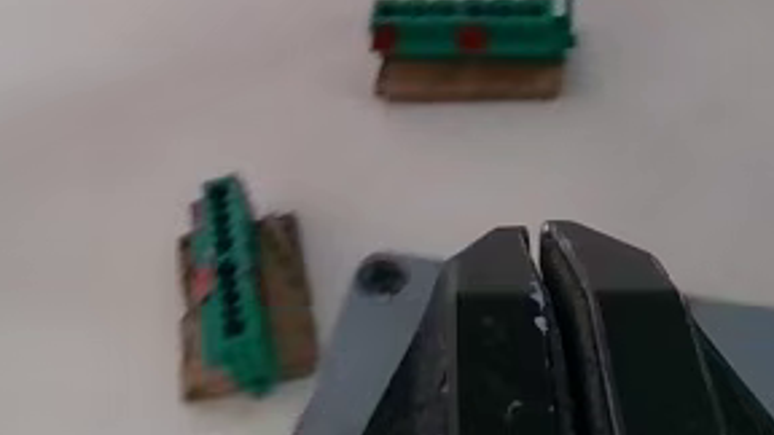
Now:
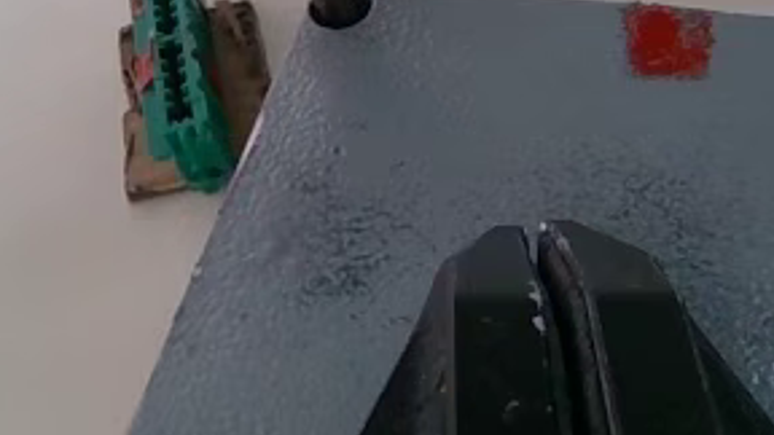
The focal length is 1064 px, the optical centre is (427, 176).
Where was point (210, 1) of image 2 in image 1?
[260, 214]
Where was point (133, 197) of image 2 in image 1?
[187, 398]
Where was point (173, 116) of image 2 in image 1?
[228, 332]
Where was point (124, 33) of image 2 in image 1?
[183, 242]
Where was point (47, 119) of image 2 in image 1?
[112, 320]
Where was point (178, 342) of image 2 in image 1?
out of view
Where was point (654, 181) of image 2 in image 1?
out of view
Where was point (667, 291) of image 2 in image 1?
on the gripper
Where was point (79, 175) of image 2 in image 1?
[140, 375]
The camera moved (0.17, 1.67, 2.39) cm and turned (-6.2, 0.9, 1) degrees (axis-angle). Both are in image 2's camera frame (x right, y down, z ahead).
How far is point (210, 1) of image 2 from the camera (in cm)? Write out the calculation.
Match in image 1: (260, 214)
Lens distortion: small
With the camera's turn undone = (260, 214) rotated by (6.2, -0.9, -1) degrees = (242, 102)
Parallax in y = 102 - 1 = 101 px
Pixels from centre = 102 - 176 = -74 px
Depth = (focal length * move down - pixels from centre * move ahead) / parallax = (1064 * 1.67 - (-74) * 2.39) / 101 = (1776.88 - (-176.86)) / 101 = 1953.74 / 101 = 19.3 cm
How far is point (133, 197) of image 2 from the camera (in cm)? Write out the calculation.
Match in image 1: (187, 398)
Lens distortion: small
With the camera's turn undone = (187, 398) rotated by (6.2, -0.9, -1) degrees = (176, 285)
Parallax in y = 285 - 197 = 88 px
Pixels from centre = 285 - 176 = 109 px
Depth = (focal length * move down - pixels from centre * move ahead) / parallax = (1064 * 1.67 - 109 * 2.39) / 88 = (1776.88 - 260.51) / 88 = 1516.37 / 88 = 17.2 cm
